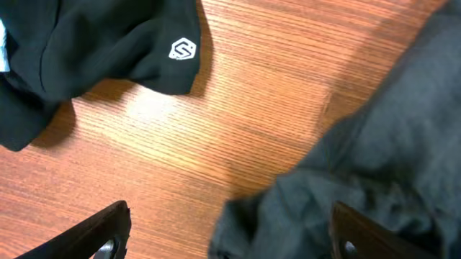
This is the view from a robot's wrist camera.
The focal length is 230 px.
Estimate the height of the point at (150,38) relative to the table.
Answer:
Roughly 20 millimetres.
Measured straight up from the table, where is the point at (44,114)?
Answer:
Roughly 22 millimetres.
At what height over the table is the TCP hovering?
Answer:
Roughly 98 millimetres.
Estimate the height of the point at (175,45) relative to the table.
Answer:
Roughly 20 millimetres.
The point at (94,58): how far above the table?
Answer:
Roughly 31 millimetres.
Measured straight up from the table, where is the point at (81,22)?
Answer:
Roughly 36 millimetres.
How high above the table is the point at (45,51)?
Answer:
Roughly 41 millimetres.
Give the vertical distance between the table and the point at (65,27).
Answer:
Roughly 39 millimetres.
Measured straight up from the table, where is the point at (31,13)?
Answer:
Roughly 38 millimetres.
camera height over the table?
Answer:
Roughly 187 millimetres.
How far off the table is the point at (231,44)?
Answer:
Roughly 0 millimetres.
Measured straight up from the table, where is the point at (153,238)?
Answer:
Roughly 0 millimetres.
